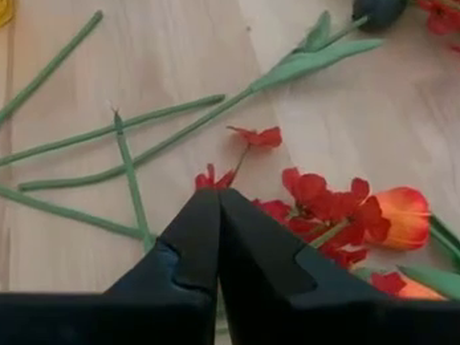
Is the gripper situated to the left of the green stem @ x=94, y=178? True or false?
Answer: False
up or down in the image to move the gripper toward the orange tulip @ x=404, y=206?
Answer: Down
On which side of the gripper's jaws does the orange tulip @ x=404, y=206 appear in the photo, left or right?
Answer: Right
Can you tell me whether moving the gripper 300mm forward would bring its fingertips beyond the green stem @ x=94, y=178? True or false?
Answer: True
